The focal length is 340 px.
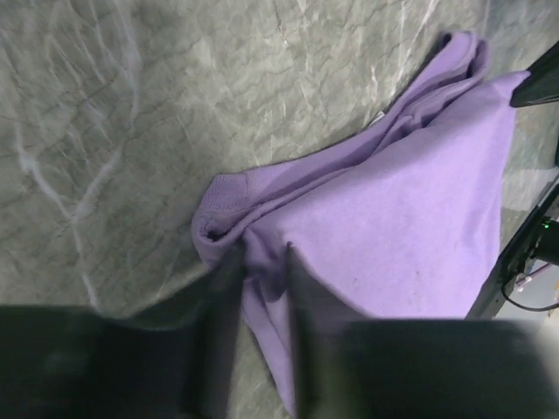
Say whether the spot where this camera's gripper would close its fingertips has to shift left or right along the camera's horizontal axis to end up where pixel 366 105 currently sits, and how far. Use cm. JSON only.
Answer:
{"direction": "right", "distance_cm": 5.6}

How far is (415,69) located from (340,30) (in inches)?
2.91

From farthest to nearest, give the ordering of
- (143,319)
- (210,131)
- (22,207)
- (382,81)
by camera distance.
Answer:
(382,81)
(210,131)
(22,207)
(143,319)

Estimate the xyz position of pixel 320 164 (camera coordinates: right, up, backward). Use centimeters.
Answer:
(2.2, 2.5, -18.0)

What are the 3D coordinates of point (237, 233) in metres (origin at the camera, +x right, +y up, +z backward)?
(-0.018, -0.010, -0.151)

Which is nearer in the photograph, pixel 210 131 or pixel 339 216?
pixel 210 131

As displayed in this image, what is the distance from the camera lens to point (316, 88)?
16.8 cm

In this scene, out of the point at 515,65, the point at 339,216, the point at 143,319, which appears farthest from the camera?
the point at 515,65

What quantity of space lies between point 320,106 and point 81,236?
0.401 ft

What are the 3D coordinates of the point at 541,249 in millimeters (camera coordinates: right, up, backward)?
(383, -55, -493)

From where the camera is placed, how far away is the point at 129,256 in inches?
5.27

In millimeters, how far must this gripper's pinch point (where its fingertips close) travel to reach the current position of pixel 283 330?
42

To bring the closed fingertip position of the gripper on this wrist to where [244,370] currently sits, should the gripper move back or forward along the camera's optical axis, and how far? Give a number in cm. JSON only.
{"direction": "forward", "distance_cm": 4.9}

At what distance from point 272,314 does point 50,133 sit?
11.4 centimetres

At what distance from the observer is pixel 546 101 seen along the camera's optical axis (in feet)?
0.710

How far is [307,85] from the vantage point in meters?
0.164

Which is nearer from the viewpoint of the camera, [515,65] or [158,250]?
[158,250]

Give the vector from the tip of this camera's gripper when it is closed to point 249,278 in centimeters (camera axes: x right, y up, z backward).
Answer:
(-0.7, -1.4, -1.0)

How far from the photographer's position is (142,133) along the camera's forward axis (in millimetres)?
123

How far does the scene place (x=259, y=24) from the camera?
139mm

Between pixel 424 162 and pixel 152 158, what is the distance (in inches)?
5.63

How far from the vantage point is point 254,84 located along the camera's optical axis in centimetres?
14.6

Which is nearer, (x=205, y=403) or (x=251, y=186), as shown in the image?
(x=205, y=403)

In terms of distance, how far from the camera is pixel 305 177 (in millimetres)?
174

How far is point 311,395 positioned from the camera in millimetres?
63

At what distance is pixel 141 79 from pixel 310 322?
0.099 m
